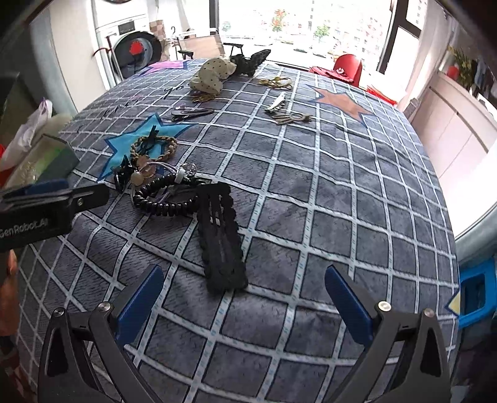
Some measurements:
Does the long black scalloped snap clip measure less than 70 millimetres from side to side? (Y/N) Y
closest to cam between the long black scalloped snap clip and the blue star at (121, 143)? the long black scalloped snap clip
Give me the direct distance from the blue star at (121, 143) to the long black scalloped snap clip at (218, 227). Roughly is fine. 184 millimetres
